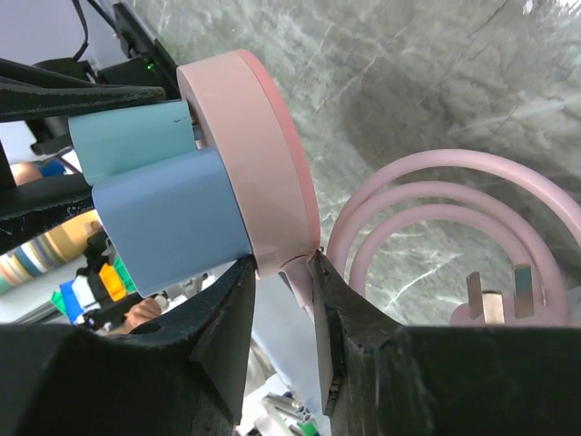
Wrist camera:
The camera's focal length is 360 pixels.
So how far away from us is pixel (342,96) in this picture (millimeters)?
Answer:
~216 millimeters
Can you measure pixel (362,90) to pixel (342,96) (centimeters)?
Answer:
~1.7 centimeters
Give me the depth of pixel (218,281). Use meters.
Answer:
~0.108 meters
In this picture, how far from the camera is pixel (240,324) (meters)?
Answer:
~0.101 meters
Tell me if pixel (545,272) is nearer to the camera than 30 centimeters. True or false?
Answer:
True
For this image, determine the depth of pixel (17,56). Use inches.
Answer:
~23.4 inches
